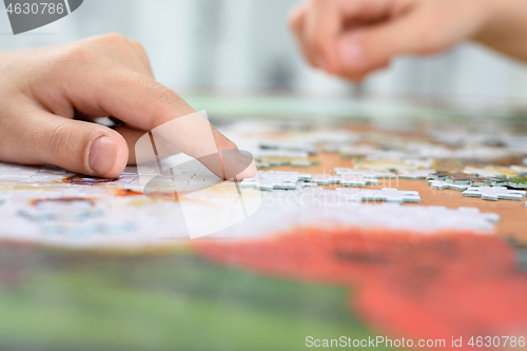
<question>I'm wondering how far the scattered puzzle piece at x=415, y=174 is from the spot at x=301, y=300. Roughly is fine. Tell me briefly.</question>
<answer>Just about 118 mm.</answer>
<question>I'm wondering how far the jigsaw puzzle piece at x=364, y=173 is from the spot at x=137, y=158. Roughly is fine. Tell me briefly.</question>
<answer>Just about 94 mm.</answer>
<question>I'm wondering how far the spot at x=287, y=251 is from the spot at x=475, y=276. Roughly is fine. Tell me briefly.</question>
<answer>Just about 54 mm.</answer>
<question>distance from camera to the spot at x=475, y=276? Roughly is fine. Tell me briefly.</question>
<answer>Depth: 187 mm.</answer>
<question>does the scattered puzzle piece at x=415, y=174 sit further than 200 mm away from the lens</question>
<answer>Yes</answer>
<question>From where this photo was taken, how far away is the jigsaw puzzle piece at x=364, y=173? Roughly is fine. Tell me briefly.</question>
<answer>Close to 276 mm.</answer>
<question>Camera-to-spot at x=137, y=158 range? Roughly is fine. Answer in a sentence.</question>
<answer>The depth is 275 mm.</answer>
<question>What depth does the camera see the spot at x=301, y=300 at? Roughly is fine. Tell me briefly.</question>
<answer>About 175 mm.</answer>
